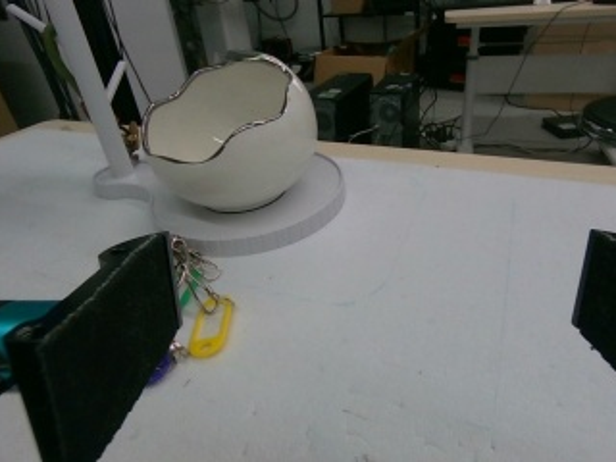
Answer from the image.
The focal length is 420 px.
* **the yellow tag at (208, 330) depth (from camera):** 249 millimetres
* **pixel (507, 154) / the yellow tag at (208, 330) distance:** 1902 millimetres
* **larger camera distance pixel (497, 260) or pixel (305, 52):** pixel (305, 52)
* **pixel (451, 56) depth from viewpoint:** 2548 millimetres
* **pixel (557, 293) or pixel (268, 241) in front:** pixel (557, 293)
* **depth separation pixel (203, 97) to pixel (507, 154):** 1476 millimetres
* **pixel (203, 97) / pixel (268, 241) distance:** 149 millimetres
